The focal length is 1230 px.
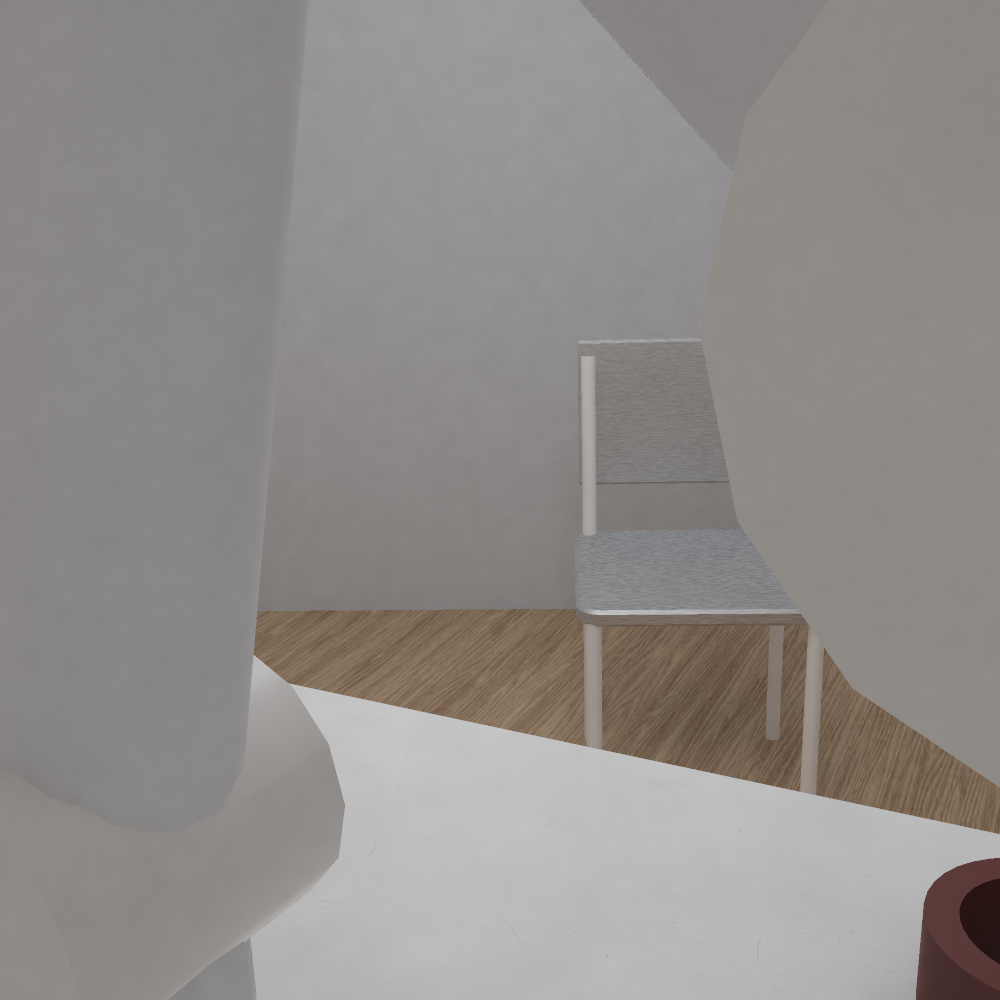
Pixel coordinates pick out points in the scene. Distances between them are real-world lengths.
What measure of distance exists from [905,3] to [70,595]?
27.5 cm

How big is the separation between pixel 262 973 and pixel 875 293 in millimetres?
545

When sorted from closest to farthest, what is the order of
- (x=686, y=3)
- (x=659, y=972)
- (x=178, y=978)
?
(x=686, y=3) → (x=178, y=978) → (x=659, y=972)

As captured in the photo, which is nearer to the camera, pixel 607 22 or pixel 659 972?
pixel 607 22

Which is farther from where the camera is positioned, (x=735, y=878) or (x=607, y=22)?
(x=735, y=878)

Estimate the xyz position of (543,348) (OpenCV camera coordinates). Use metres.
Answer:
(0.108, -0.378, 3.062)

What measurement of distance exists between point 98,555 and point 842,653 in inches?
9.32

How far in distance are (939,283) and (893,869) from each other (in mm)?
593

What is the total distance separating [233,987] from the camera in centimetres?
42.5

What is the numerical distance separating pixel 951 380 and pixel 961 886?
0.498m

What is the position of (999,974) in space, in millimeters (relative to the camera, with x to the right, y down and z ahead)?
(205, 195, 504)

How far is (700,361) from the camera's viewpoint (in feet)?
7.707

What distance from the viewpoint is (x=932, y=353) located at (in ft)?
0.428

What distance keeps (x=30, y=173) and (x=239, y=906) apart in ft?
0.787

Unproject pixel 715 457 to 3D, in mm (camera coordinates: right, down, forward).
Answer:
(422, -83, 2406)

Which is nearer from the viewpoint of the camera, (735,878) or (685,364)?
(735,878)

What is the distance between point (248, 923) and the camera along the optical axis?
0.412 m

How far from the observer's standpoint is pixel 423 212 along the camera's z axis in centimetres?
297.5

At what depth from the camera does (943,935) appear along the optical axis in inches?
20.82

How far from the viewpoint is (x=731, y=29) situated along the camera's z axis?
163mm

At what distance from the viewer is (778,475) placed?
14.4 centimetres

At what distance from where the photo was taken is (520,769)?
76.4 cm

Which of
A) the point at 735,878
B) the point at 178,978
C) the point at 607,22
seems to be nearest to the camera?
the point at 607,22
